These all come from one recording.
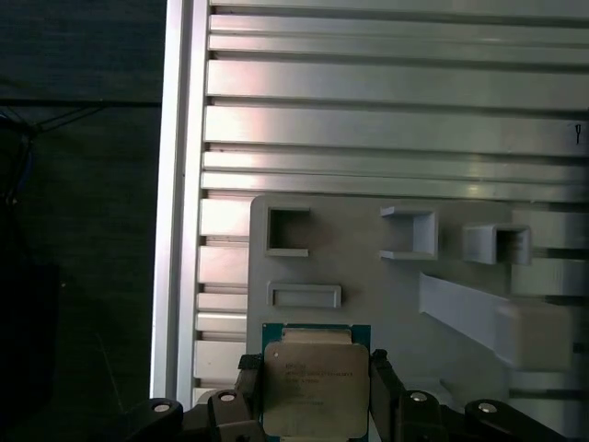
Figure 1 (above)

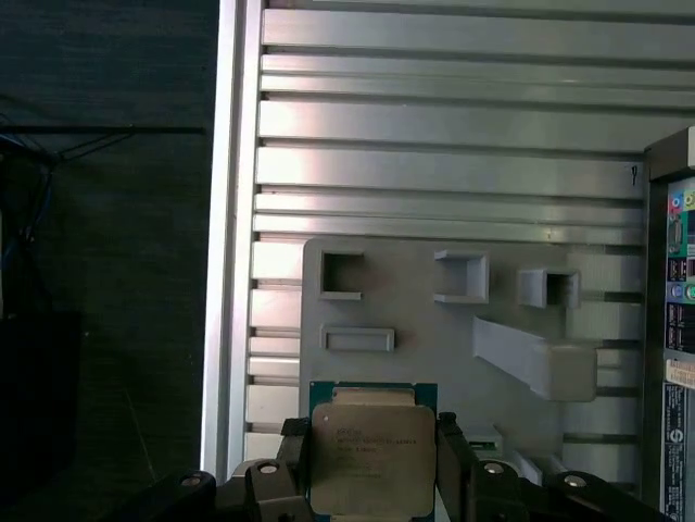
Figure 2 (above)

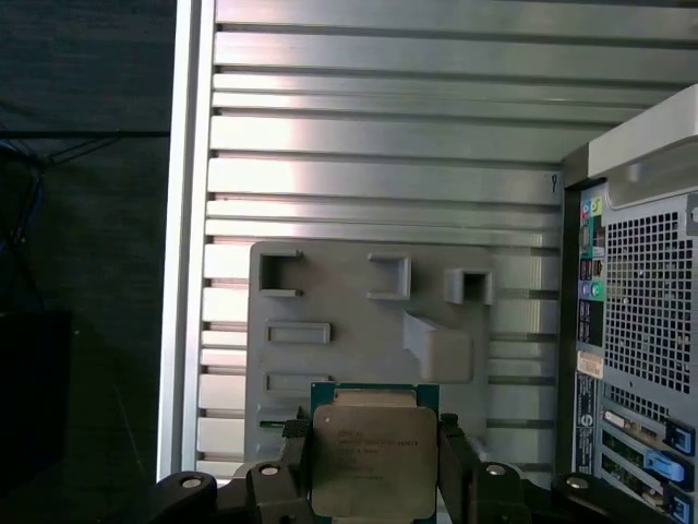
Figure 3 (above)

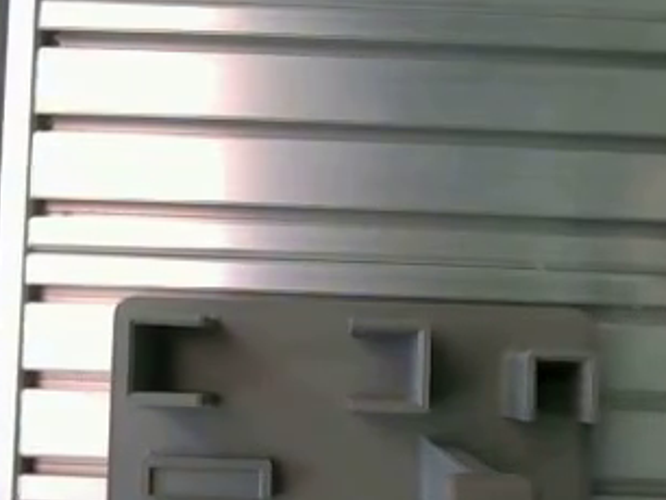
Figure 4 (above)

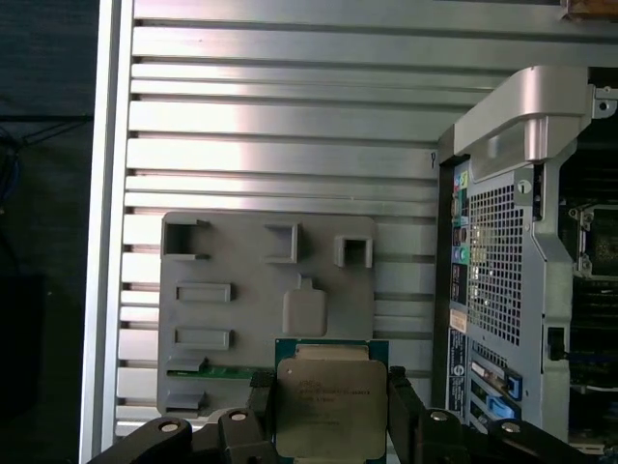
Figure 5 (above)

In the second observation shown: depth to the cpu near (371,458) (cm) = 14.7
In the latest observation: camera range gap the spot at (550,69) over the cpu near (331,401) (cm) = 8.0
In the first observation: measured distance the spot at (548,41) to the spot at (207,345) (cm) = 39.1
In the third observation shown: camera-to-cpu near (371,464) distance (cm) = 14.7
